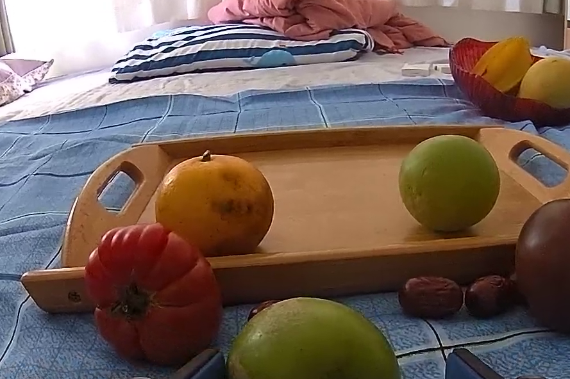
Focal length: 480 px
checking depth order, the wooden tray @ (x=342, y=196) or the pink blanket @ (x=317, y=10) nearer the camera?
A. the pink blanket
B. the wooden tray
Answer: B.
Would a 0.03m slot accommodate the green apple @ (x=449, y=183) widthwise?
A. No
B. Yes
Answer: A.
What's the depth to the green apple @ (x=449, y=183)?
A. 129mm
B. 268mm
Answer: B.
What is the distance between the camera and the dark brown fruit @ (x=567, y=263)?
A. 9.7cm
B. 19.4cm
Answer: B.
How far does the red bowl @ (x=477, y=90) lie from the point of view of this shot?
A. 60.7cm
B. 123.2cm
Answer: A.
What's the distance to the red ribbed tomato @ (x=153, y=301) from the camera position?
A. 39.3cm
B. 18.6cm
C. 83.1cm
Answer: B.
